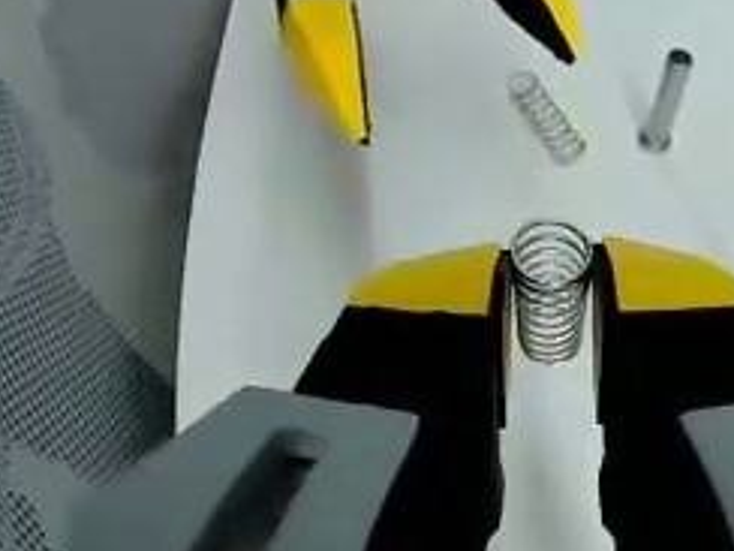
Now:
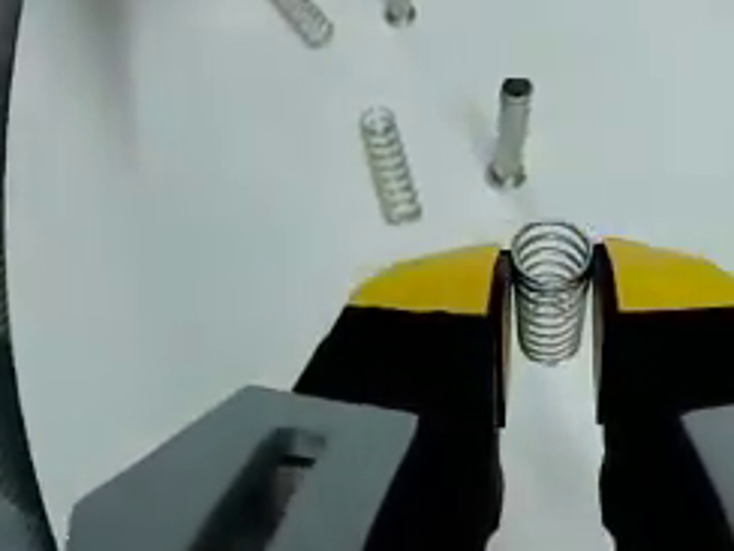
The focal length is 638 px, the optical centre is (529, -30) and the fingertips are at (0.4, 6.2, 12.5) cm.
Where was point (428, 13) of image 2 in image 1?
[681, 144]
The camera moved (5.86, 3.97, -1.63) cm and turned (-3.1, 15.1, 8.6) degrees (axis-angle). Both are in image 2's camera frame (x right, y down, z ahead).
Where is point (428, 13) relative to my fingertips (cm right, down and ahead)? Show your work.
Match in image 1: (681, 144)
Lens distortion: too large to triangulate
Estimated depth ≈ 33.9 cm
Right of the camera = (x - centre x) * depth / focal length = (428 - 529) * 33.9 / 638 = -5.4 cm
Down from the camera = (y - centre y) * depth / focal length = (13 - (-30)) * 33.9 / 638 = 2.3 cm
Offset = (right, down, depth) - fingertips = (-5.4, 2.3, 33.9) - (0.4, 6.2, 12.5) = (-5.8, -3.9, 21.4) cm
Would the fingertips close on that exact spot? no
